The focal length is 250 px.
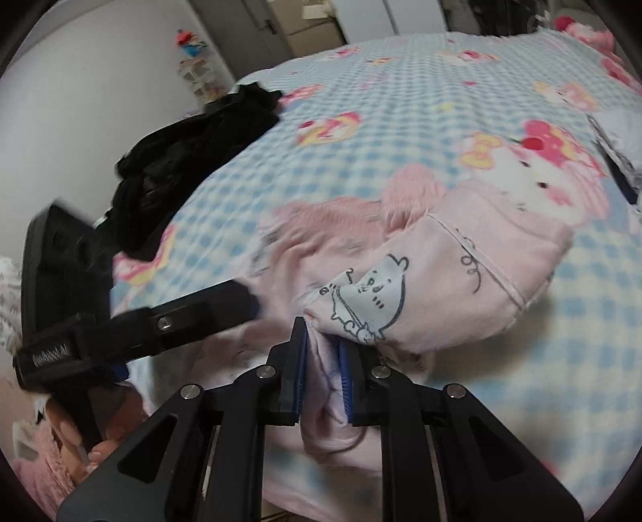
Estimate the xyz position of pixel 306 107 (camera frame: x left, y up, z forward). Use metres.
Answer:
(0.026, 0.333, 0.459)

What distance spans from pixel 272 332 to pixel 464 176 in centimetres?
21.3

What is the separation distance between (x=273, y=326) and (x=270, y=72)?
1363 mm

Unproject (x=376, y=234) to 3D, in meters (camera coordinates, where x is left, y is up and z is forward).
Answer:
(-0.040, 0.018, 0.166)

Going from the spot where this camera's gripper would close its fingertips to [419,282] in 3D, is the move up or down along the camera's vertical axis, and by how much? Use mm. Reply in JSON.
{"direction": "up", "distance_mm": 29}

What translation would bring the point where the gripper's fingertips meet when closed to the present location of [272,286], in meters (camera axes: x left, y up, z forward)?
(0.034, 0.019, 0.044)

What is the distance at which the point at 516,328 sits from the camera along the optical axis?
0.10 meters

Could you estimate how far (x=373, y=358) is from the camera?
0.292ft

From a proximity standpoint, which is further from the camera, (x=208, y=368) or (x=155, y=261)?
(x=155, y=261)

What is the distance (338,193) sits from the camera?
0.23 metres

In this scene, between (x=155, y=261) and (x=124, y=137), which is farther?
(x=124, y=137)

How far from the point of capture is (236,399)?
0.211 ft

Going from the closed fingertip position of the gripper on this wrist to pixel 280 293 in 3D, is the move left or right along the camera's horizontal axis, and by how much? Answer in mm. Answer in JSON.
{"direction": "left", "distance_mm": 28}

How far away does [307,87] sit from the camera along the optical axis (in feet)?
1.96

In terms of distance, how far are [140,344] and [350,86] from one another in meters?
0.62

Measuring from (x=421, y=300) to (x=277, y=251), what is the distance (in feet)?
0.39

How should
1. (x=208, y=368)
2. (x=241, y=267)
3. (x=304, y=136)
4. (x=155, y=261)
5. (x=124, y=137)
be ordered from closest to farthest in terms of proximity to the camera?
(x=208, y=368) < (x=241, y=267) < (x=155, y=261) < (x=304, y=136) < (x=124, y=137)

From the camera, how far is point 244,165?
1.140 ft

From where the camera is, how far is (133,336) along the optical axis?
0.222ft

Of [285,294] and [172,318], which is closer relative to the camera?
[172,318]

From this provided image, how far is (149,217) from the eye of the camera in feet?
1.09

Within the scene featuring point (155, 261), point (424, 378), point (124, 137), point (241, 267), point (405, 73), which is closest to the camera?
point (424, 378)

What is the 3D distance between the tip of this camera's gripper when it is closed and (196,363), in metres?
0.10

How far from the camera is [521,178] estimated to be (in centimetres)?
16.3

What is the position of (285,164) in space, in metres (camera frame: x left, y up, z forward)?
(0.045, 0.128, 0.308)

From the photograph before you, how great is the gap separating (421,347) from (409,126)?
11.33 inches

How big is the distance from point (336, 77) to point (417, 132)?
19.64 inches
